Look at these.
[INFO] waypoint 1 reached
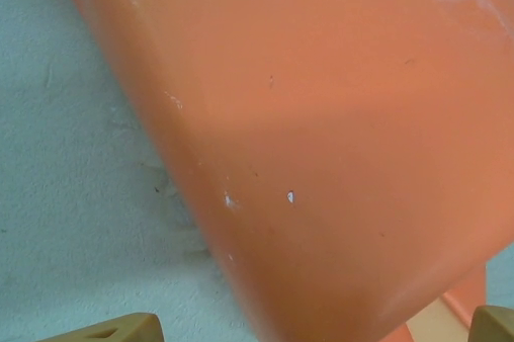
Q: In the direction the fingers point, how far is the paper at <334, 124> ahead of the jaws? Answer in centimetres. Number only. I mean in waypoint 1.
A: 4.7
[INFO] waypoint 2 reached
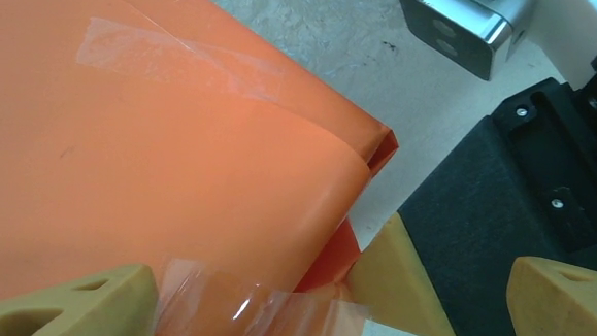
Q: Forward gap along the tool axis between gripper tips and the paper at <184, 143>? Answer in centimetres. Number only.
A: 3.9
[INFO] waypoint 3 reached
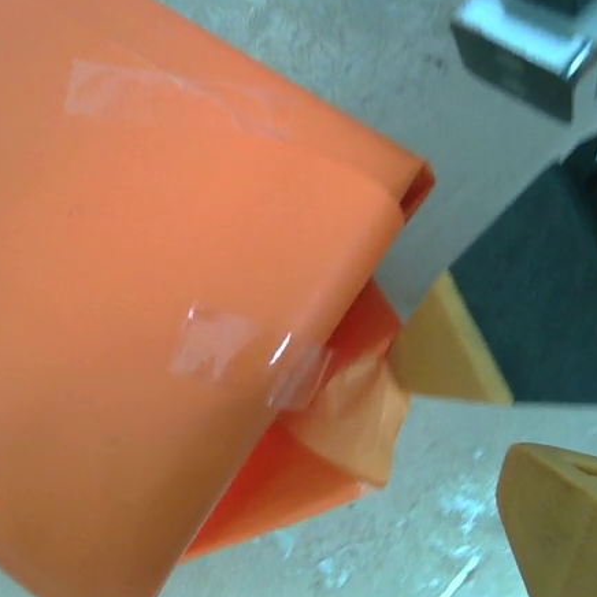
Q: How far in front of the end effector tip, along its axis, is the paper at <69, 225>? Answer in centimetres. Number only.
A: 6.4
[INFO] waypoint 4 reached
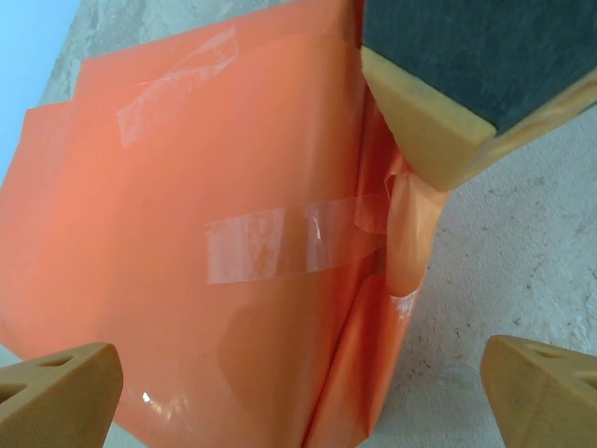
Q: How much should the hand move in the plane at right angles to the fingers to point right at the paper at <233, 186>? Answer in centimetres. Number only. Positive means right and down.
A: [-2.0, -3.2]
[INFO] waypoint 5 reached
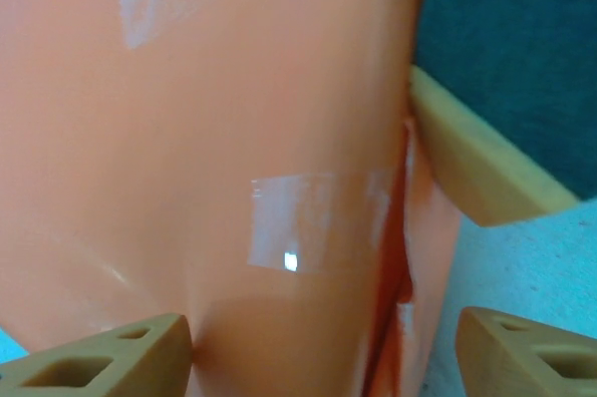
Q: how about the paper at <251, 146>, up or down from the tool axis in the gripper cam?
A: up
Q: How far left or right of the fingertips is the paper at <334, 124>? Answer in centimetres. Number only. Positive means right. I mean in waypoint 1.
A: 0.6
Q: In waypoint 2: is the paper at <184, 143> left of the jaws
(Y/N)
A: Y
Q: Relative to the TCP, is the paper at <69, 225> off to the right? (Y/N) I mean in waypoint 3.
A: N
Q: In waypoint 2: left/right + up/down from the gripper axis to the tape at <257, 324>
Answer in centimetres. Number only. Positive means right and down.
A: [-2.0, 2.4]
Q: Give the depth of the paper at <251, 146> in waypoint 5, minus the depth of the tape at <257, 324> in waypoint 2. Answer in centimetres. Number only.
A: -2.2
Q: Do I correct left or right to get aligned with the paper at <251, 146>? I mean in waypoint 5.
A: left
